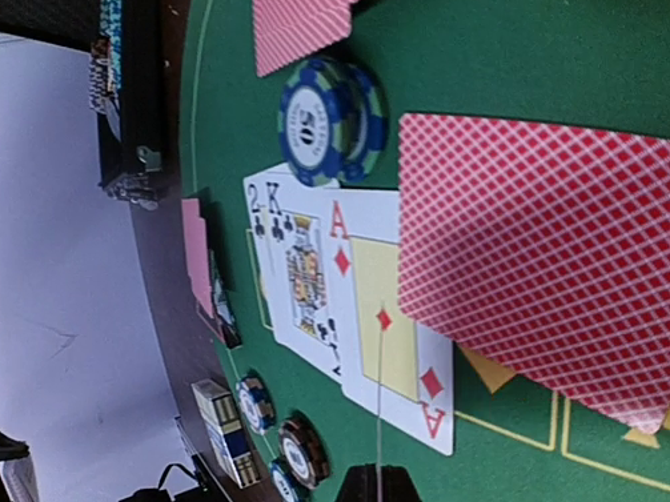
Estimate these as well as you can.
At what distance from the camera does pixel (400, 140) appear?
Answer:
12.7 cm.
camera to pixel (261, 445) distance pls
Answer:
32.4 cm.
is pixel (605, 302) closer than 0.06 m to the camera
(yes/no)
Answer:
No.
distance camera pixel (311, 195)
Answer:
Estimated at 17.6 cm.
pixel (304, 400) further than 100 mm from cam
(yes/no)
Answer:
Yes.
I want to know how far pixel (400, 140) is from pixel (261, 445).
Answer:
About 27.8 cm apart.
